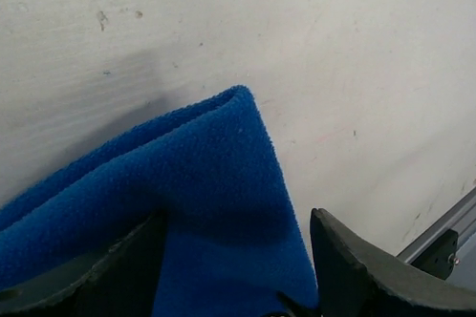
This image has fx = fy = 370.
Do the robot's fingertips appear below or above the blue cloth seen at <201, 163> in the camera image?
In the camera image, the robot's fingertips are below the blue cloth seen at <201, 163>.
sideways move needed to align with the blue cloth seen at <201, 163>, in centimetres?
The TCP must translate sideways to align with the blue cloth seen at <201, 163>, by 1.3 centimetres left.
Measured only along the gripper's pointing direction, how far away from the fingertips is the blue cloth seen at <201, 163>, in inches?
To be level with the blue cloth seen at <201, 163>, the gripper must still advance 0.2 inches.
